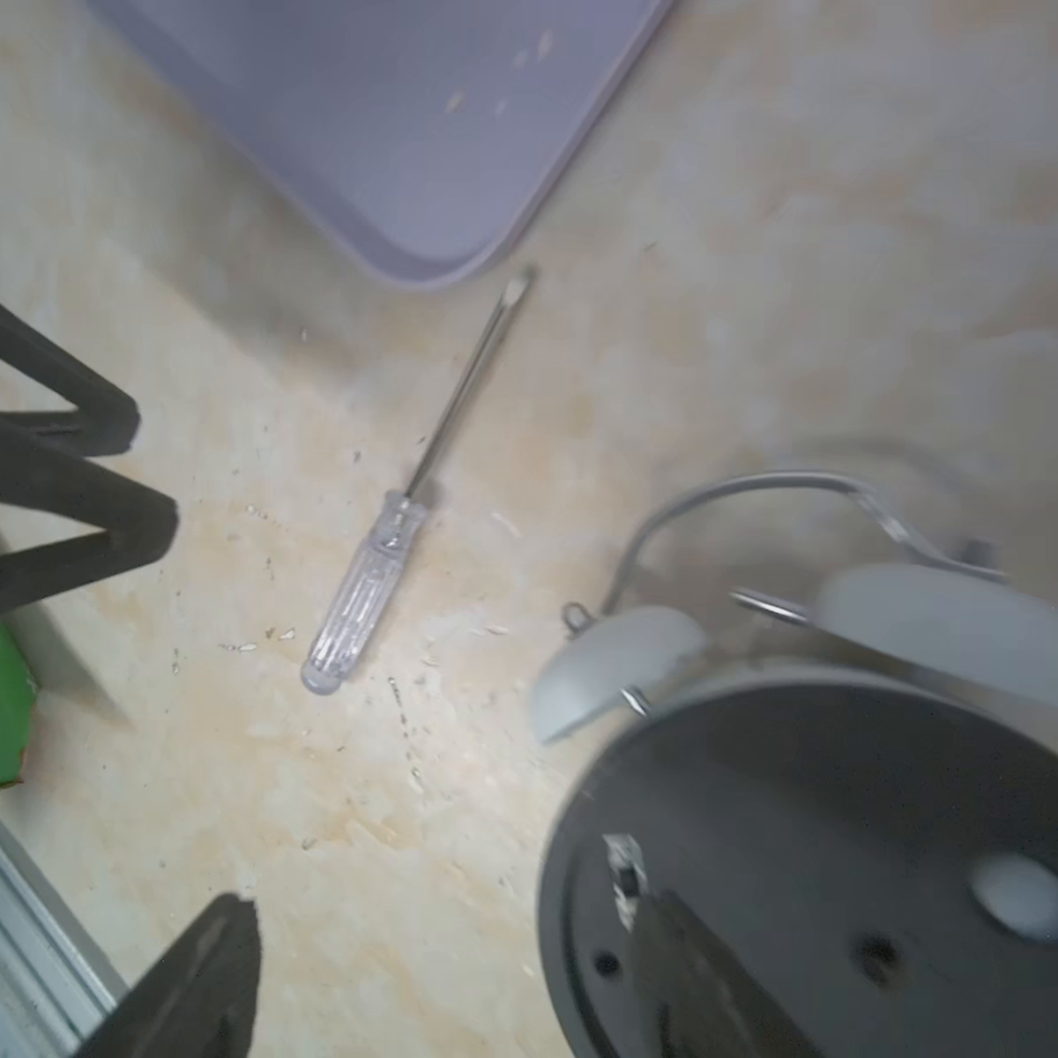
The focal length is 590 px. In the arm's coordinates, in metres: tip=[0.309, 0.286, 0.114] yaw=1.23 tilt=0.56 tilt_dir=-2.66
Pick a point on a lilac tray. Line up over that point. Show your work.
Lilac tray: at (414, 115)
Spot straight below the gripper: (581, 707)
Error right in the image ~ -0.053 m
Error up in the image ~ 0.168 m
Image right, in the arm's axes = (cos(yaw), sin(yaw)) = (cos(1.23), sin(1.23)) = (0.334, 0.942)
Image up, in the arm's axes = (-sin(yaw), cos(yaw)) = (-0.942, 0.334)
Move = error right * image right + error up * image up = -0.053 * (0.334, 0.942) + 0.168 * (-0.942, 0.334) = (-0.176, 0.006) m
New position = tip + move = (0.309, 0.286) + (-0.176, 0.006) = (0.133, 0.292) m
Distance to move = sqrt((-0.176)**2 + 0.006**2) = 0.176 m
Lined up already (within 0.02 m)? 0.176 >= 0.02, so no
